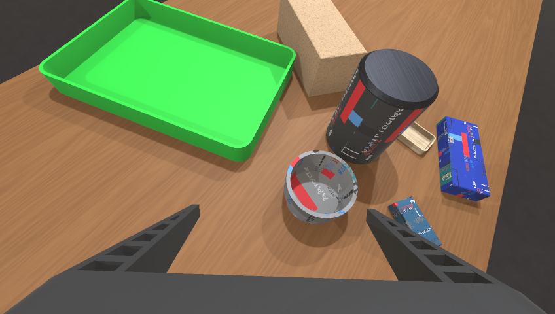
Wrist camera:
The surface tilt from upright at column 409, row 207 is 90°.
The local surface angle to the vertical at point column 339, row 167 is 1°.
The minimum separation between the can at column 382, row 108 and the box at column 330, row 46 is 4 centimeters.
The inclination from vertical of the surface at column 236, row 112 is 90°.
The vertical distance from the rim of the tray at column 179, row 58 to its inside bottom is 3 centimeters.
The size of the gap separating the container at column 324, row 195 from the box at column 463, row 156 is 12 centimeters.
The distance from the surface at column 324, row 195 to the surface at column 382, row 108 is 11 centimeters.
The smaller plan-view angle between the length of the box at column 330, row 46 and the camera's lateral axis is 72°.
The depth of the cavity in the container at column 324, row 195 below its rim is 4 centimeters.
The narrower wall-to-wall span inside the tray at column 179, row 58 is 17 centimeters.
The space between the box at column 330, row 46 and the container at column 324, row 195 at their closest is 11 centimeters.
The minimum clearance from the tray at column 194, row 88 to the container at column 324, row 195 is 5 centimeters.
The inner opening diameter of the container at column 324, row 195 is 6 centimeters.
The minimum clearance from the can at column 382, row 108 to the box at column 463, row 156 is 8 centimeters.
